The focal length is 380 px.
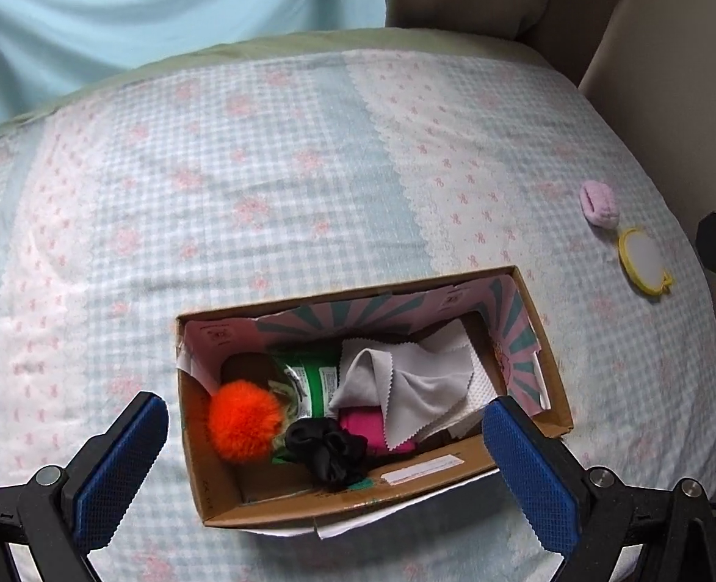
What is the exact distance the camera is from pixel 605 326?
0.43 m

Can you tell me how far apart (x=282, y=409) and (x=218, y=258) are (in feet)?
0.66

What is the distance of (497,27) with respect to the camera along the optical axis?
0.69m

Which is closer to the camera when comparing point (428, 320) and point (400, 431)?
point (400, 431)

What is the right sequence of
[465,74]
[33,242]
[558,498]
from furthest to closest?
1. [465,74]
2. [33,242]
3. [558,498]

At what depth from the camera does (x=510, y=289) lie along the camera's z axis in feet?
1.15

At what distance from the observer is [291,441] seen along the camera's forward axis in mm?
281

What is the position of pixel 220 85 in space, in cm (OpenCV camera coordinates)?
(-22.7, -35.0, 53.7)

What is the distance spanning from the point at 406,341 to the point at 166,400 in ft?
0.86

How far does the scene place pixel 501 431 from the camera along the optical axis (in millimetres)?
99

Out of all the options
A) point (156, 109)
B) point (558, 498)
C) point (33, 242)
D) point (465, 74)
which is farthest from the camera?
point (465, 74)

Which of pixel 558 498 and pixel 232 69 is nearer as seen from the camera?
pixel 558 498

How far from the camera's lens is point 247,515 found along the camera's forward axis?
242 mm

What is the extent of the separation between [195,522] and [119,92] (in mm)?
700

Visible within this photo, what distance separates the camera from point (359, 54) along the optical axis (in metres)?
0.60

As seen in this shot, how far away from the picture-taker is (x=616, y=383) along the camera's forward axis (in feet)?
1.31

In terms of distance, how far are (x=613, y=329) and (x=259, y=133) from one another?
1.883 ft

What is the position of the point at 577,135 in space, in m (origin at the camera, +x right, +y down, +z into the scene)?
(0.421, -0.290, 0.582)

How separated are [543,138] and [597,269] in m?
0.25

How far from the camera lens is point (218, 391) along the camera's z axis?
31.0 cm

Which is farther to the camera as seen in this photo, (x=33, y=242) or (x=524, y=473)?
(x=33, y=242)

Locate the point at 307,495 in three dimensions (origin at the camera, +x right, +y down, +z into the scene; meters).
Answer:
(-0.040, 0.175, 0.285)

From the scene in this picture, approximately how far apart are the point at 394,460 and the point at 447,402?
0.08 meters
